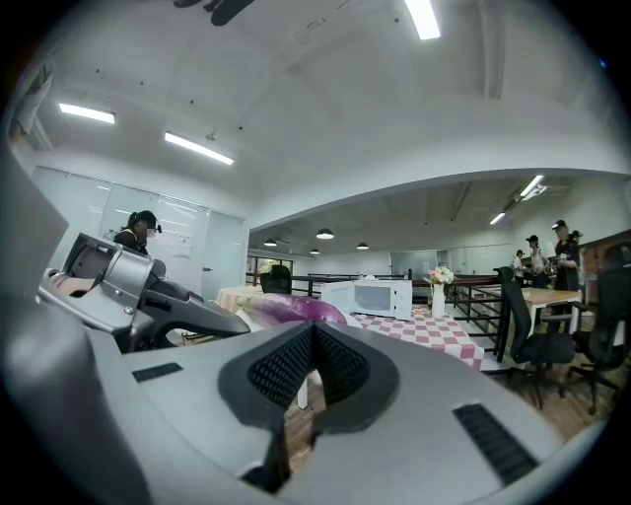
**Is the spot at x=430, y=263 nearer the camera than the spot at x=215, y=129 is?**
no

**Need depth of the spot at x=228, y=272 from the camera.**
3.16 metres

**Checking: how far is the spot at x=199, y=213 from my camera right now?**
2.66 metres

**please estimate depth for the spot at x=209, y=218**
2.83 metres

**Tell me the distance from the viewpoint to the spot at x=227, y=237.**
3.16 metres

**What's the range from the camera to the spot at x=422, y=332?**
0.61 metres

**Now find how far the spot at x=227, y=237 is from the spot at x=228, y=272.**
0.83 metres

